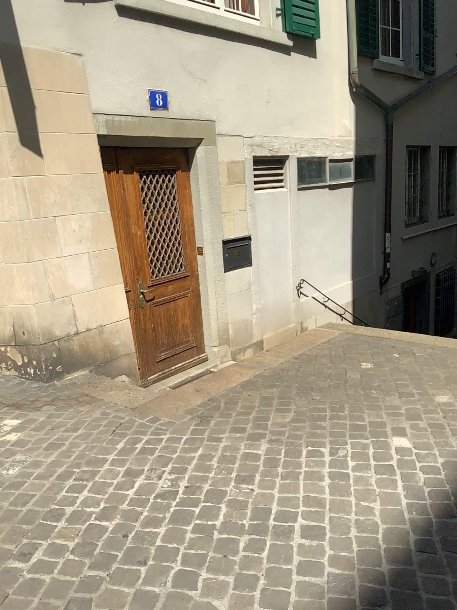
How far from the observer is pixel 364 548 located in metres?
1.91

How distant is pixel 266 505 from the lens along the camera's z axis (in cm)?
217

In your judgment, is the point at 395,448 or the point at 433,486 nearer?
the point at 433,486

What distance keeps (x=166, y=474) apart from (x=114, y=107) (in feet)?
10.2

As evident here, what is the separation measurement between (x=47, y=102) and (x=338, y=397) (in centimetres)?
297

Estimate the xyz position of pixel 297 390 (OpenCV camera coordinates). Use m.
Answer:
(0.46, 0.59, 3.40)

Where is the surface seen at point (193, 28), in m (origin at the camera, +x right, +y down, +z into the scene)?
(-0.34, -2.58, 4.78)

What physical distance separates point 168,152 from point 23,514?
365 cm

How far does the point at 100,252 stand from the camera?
4133 millimetres

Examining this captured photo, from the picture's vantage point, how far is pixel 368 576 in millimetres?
1779

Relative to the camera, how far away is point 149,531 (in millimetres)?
2049

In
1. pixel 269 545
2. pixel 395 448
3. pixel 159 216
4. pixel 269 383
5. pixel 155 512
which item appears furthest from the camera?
pixel 159 216

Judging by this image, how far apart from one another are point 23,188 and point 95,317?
111cm

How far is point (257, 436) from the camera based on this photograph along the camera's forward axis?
277 centimetres

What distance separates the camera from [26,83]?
11.4 feet

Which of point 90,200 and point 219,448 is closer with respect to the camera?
point 219,448

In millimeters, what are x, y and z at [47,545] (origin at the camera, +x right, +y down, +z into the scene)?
(-710, 946, 1985)

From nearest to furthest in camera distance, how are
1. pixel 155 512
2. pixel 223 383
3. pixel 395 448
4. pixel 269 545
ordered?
pixel 269 545 → pixel 155 512 → pixel 395 448 → pixel 223 383

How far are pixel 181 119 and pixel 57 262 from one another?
73.4 inches

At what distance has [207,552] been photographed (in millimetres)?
1918

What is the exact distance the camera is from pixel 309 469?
2.42m

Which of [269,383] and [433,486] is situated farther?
[269,383]

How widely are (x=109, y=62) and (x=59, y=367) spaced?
98.1 inches
